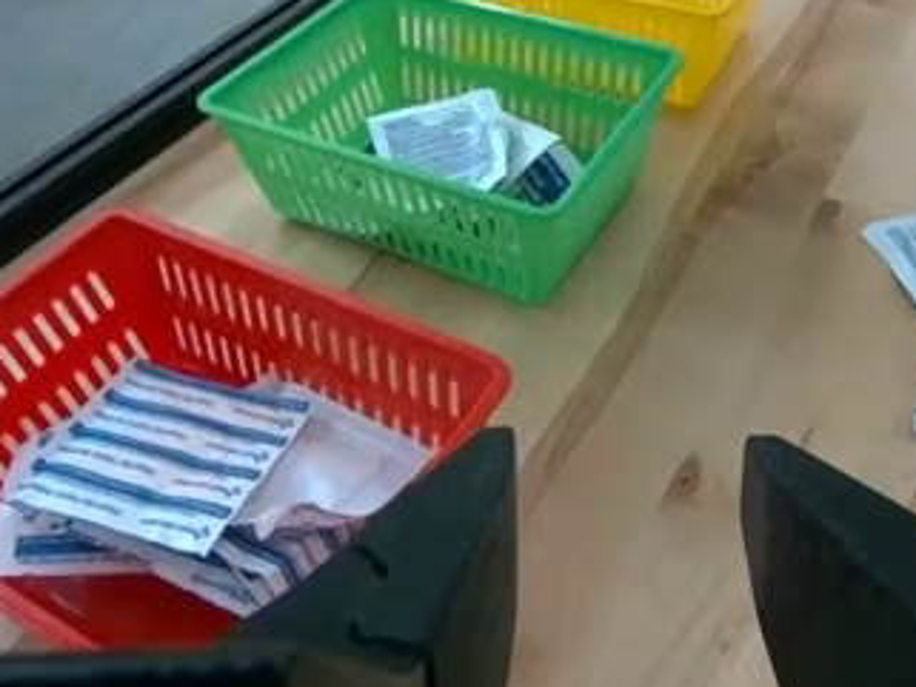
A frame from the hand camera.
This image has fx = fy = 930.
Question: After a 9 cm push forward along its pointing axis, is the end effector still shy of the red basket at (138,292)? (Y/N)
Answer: Y.

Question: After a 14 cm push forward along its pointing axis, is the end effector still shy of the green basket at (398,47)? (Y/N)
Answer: Y.

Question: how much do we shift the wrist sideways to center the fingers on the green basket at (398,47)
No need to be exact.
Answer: Left: 8 cm.

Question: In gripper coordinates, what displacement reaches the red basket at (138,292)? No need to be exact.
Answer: Left: 15 cm, down: 4 cm, forward: 19 cm.

